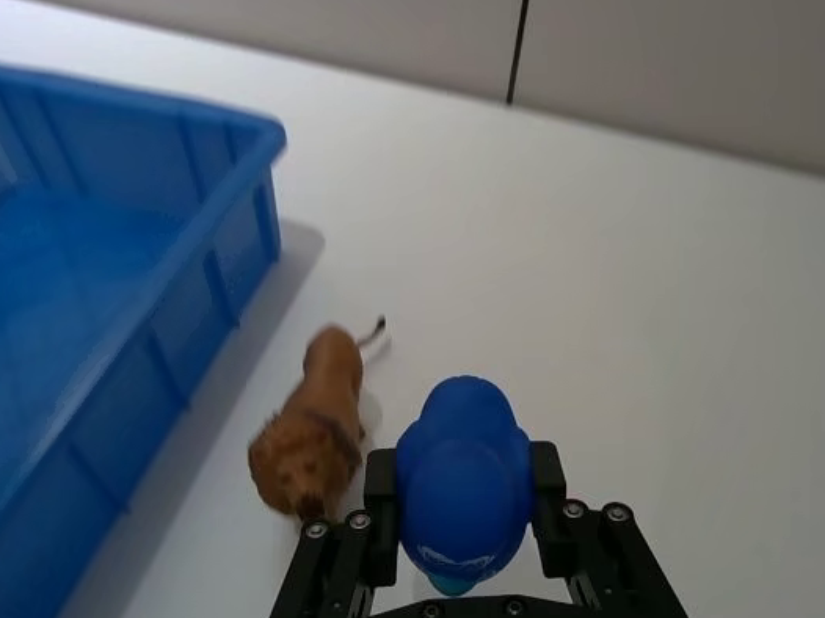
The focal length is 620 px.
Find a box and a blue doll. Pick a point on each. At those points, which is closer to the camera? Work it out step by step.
Box: at (104, 112), depth ≈ 29.4 cm
Blue doll: at (463, 457), depth ≈ 15.2 cm
Comparison: 15.2 < 29.4
Answer: blue doll
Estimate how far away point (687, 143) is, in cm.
43.2
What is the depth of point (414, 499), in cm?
15.1
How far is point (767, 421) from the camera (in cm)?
28.1
